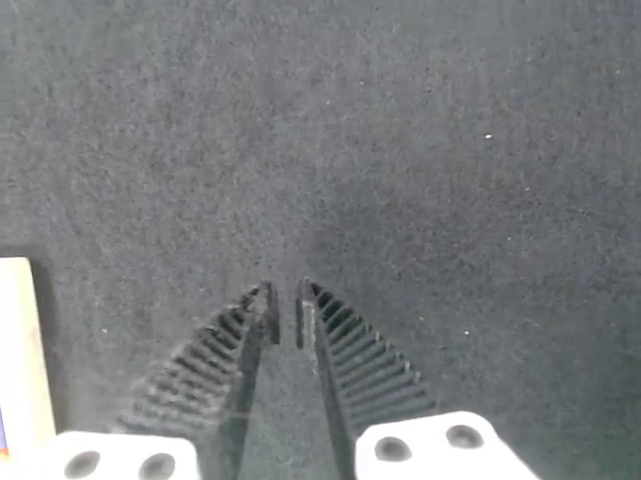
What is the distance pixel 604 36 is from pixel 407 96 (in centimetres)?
6.0

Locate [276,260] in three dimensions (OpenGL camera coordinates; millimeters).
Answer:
(-12, -9, -143)

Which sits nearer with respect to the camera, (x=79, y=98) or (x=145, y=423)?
(x=145, y=423)

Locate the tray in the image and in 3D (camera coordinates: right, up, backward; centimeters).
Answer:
[15, 350], at (-9.1, -3.6, -13.9)

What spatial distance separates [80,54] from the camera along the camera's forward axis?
0.448ft

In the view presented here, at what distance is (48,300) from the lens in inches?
5.74

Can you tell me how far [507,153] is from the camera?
5.45 inches

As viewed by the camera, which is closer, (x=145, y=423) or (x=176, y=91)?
(x=145, y=423)

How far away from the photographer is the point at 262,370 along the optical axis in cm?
14.6

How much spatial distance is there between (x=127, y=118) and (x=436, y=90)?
0.307 feet

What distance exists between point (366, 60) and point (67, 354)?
13.2 centimetres

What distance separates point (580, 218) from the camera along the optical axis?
0.140 m

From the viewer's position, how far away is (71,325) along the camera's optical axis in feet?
0.481

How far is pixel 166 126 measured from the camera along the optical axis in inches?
5.47

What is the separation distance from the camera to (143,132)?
13.9 centimetres

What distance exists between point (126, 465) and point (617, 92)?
15.7 cm

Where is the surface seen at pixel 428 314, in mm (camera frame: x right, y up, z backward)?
(36, -26, -144)
